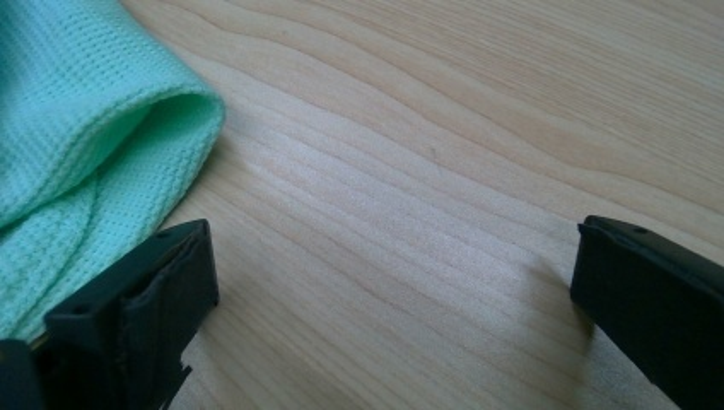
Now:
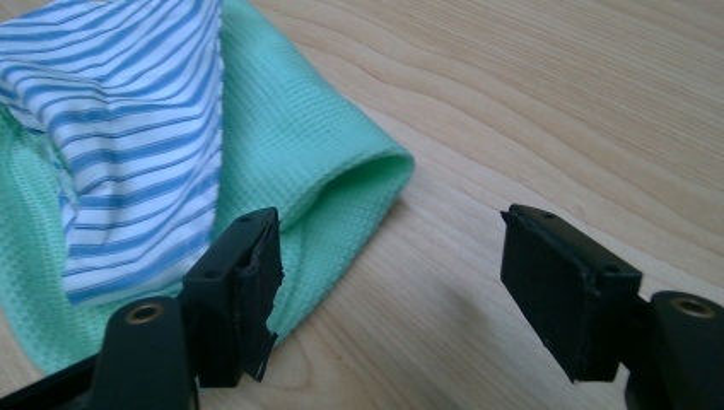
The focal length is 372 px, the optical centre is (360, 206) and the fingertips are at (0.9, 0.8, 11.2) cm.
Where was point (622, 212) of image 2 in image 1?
[479, 151]
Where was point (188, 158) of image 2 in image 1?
out of view
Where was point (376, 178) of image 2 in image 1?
[181, 127]
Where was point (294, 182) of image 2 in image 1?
[57, 130]
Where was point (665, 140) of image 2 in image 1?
[528, 74]
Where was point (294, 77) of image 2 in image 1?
[78, 11]
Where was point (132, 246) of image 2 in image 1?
out of view
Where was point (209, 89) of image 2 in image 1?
out of view
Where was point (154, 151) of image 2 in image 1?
out of view
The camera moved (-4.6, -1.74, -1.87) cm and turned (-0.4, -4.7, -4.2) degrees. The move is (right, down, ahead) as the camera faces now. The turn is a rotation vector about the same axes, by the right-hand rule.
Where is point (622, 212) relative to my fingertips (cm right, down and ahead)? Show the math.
Same point in image 1: (479, 151)
Lens distortion: small
Without the rotation = (479, 151) rotated by (0.4, 4.7, 4.2) degrees = (518, 157)
Disparity in x = 518 - 622 = -104 px
Pixels from centre = 518 - 360 = 158 px
Depth = (focal length × move right - pixels from centre × move ahead) / disparity = (372 × (-4.6) - 158 × (-1.87)) / (-104) = (-1711.2 - (-295.46)) / (-104) = -1415.74 / (-104) = 13.6 cm
Right of the camera ≈ 9.7 cm
Down from the camera ≈ 0.2 cm
From the fingertips = (right, down, depth) - fingertips = (9.7, 0.2, 13.6) - (0.9, 0.8, 11.2) = (8.8, -0.6, 2.4) cm
Between the fingers? no
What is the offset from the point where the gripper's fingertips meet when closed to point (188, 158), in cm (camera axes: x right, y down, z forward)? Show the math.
Same point in image 1: out of view, so can't triangulate
Depth by eye ≈ 13.1 cm
Right of the camera = (x - centre x) × depth / focal length = (188 - 360) × 13.1 / 372 = -6.1 cm
Down from the camera = (y - centre y) × depth / focal length = (158 - 206) × 13.1 / 372 = -1.7 cm
From the fingertips = (right, down, depth) - fingertips = (-6.1, -1.7, 13.1) - (0.9, 0.8, 11.2) = (-7.0, -2.5, 1.9) cm
Between the fingers? no
